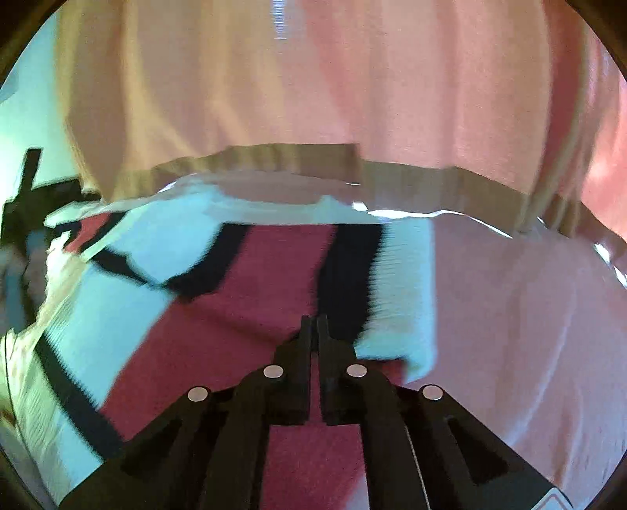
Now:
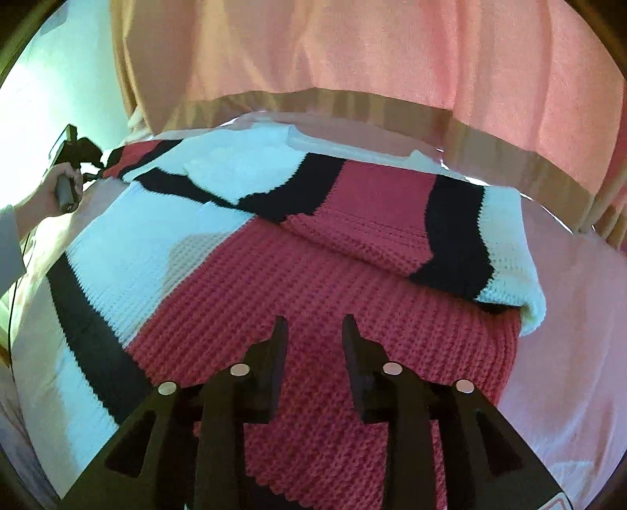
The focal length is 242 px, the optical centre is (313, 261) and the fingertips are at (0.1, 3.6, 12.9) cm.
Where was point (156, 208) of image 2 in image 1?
[104, 294]
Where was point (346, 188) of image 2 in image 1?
[252, 257]
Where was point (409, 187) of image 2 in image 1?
[308, 245]
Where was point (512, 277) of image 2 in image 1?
[391, 329]
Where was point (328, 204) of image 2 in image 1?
[235, 277]
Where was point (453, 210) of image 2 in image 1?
[344, 262]
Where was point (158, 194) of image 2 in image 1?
[107, 275]
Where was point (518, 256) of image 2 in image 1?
[405, 302]
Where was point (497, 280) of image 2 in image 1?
[374, 336]
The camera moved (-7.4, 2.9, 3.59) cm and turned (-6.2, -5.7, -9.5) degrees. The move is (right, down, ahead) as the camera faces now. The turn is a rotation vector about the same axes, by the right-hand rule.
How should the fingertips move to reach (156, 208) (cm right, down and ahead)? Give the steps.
In image 1: (104, 294)
Lens distortion: too large to triangulate
Depth ~ 21.7 cm
Right of the camera ~ -16.9 cm
Down from the camera ~ -5.7 cm
Offset = (right, down, depth) - fingertips = (-16.9, -5.7, 21.7) - (0.1, 3.6, 12.9) = (-17.0, -9.3, 8.8) cm
Between the fingers? no
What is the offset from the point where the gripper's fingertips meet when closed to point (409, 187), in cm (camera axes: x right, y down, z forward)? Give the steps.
In image 1: (308, 245)
Lens distortion: too large to triangulate
Depth ~ 22.3 cm
Right of the camera ~ 9.7 cm
Down from the camera ~ -7.4 cm
Offset = (right, down, depth) - fingertips = (9.7, -7.4, 22.3) - (0.1, 3.6, 12.9) = (9.6, -11.0, 9.4) cm
Between the fingers? no
